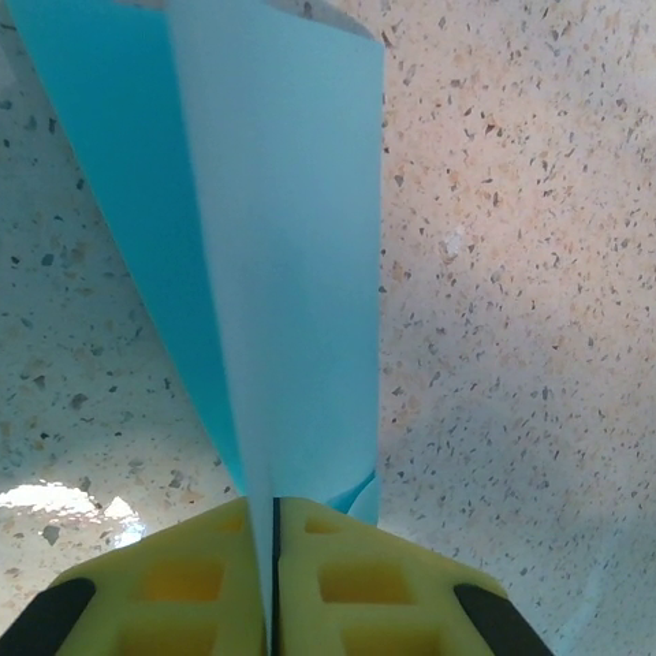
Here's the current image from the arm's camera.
> How much farther forward along the tool axis is the paper at (256, 267) than the fingertips (cm)? Roughly is fine. Just the number.
4
> gripper cam: up or down to line up with the paper at (256, 267)?
up
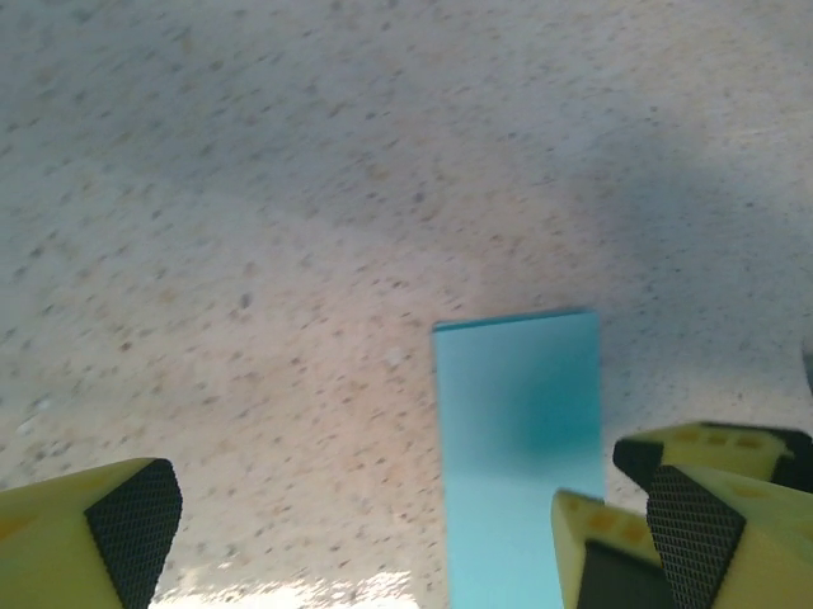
> How much farther forward along the tool axis is the light blue paper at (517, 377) than the fingertips (cm)? Roughly is fine. Just the number.
13
